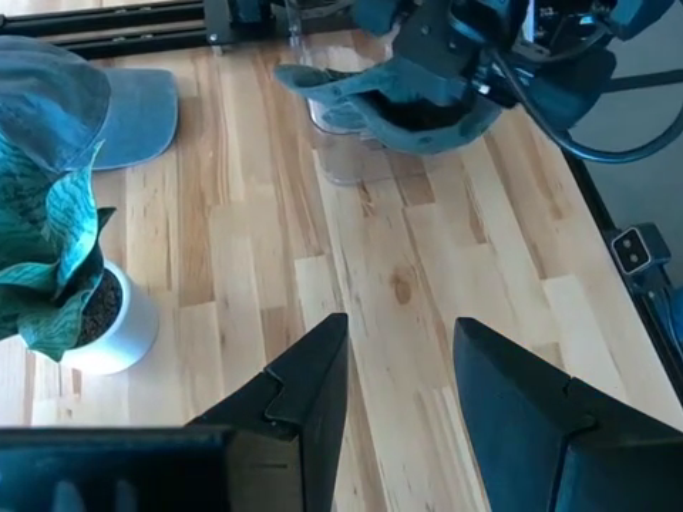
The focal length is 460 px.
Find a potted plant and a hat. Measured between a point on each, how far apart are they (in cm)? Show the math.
Potted plant: pixel (36, 285), depth ≈ 32.8 cm
Hat: pixel (372, 104), depth ≈ 39.5 cm
Difference in the image plane ≈ 28.5 cm
Depth difference = 39.5 − 32.8 = 6.7 cm
Distance = √(difference in the image plane² + depth difference²) = √(28.5² + 6.7²) = 29.3 cm
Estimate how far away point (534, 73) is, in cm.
30.9
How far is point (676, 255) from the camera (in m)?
1.480
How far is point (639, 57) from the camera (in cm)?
188.6
